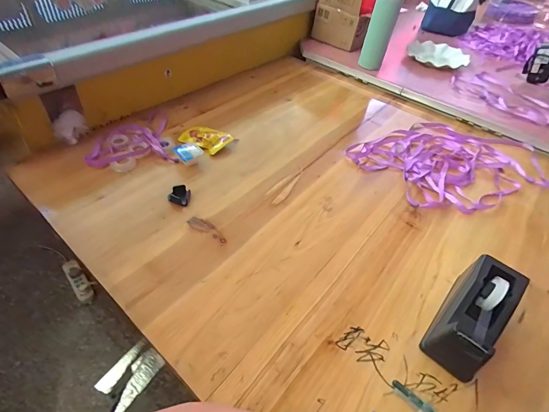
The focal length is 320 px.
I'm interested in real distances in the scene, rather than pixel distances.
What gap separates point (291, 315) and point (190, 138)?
0.432 m

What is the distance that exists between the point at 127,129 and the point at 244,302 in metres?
0.451

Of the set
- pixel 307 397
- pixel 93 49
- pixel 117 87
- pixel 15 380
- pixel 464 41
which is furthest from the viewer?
pixel 464 41

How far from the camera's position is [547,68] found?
0.970 m

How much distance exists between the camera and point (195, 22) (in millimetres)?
769

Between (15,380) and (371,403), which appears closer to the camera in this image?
(371,403)

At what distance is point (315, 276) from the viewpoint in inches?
18.81

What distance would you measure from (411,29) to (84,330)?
1.675 meters

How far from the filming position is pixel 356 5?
97.5 cm

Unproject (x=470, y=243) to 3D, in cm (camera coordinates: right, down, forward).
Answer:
(32.2, 6.1, 55.7)

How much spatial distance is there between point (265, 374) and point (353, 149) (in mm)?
492

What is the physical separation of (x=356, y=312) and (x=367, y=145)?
401 millimetres

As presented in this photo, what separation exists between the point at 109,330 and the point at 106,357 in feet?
0.283

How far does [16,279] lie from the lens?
4.099ft

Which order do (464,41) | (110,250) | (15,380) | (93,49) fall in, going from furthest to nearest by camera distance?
(464,41), (15,380), (93,49), (110,250)

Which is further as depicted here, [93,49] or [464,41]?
[464,41]

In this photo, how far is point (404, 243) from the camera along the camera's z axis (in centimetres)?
54.4

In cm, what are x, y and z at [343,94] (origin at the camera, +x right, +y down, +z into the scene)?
(18.9, -31.0, 91.2)

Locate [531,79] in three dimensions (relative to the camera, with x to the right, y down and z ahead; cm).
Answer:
(76.0, -37.7, 102.0)

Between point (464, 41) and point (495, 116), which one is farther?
point (464, 41)

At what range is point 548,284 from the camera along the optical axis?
0.521m

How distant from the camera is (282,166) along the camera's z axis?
25.62 inches

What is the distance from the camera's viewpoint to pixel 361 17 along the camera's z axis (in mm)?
987
